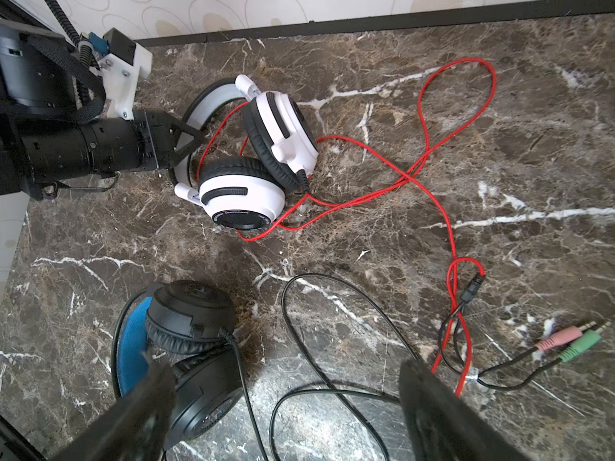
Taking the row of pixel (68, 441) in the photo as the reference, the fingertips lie above it.
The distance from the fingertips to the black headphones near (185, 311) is 0.21 m.
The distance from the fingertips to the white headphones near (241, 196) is 0.19 m.
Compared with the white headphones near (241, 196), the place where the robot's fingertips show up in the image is lower.
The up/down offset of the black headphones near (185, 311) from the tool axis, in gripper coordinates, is 0.11 m down.
